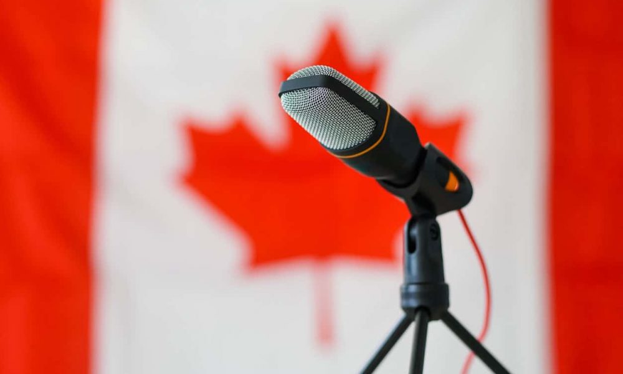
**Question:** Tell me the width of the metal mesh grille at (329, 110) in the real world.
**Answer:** 5 cm

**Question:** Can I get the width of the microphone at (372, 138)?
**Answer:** 5 cm

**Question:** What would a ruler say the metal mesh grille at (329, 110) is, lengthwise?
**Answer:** 7 cm

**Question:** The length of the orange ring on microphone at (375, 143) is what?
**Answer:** 5 cm

